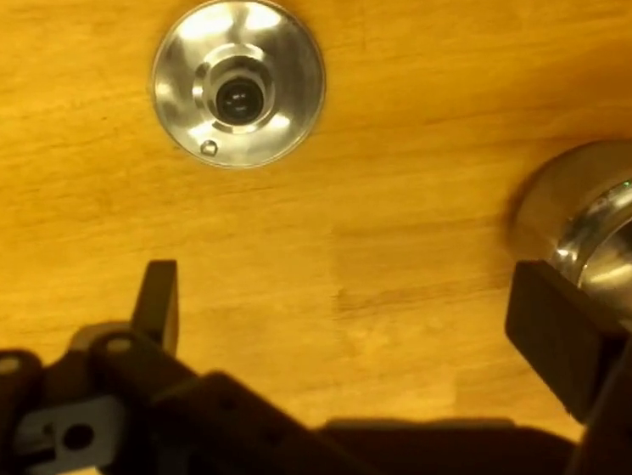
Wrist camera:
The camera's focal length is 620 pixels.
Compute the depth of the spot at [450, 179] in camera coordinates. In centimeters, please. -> 39.6 cm
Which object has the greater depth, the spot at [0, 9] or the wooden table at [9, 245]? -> The wooden table at [9, 245]
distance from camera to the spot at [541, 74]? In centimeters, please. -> 37.1 cm
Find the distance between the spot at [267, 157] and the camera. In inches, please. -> 14.1 in
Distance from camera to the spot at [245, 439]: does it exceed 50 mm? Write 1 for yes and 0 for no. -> 1
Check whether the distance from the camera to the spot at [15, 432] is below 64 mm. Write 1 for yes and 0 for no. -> 0
